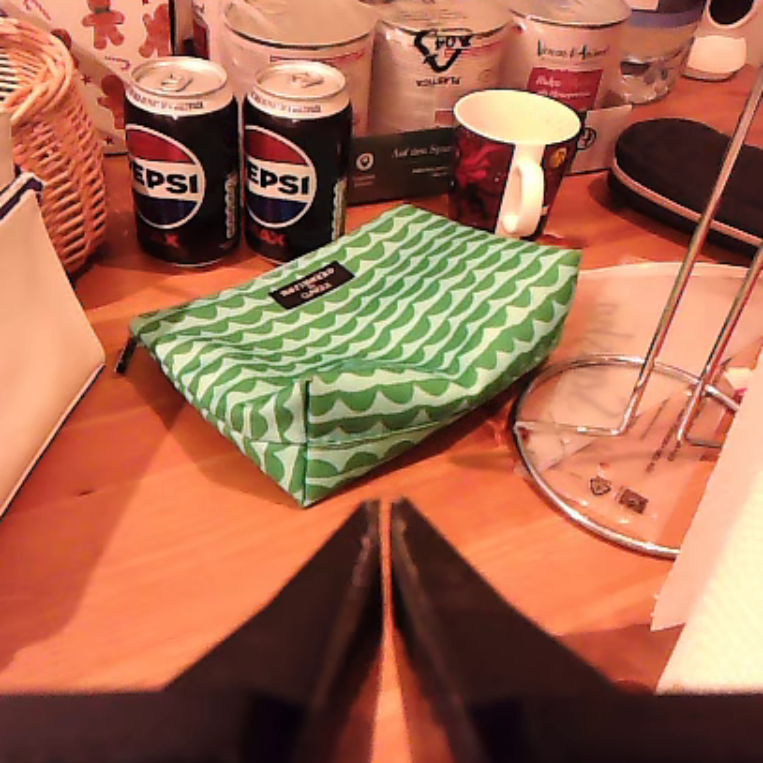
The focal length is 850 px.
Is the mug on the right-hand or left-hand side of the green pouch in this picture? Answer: Right
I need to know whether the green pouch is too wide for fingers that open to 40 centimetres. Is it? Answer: No
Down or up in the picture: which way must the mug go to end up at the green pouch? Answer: Down
